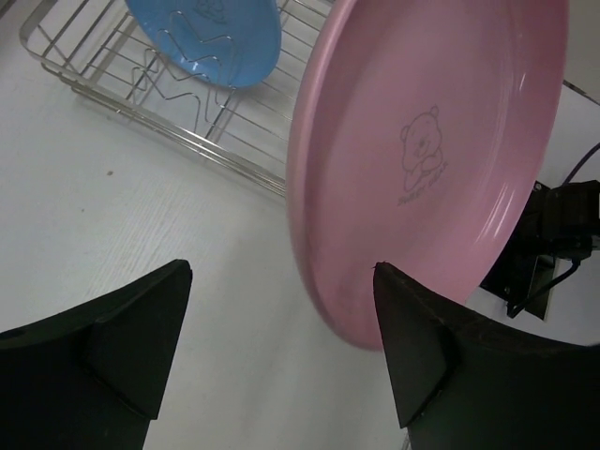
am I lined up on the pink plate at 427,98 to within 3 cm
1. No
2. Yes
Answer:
1
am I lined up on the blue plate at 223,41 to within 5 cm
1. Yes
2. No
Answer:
2
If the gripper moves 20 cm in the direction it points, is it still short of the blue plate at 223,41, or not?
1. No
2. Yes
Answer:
2
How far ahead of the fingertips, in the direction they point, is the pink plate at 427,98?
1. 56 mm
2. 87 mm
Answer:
2
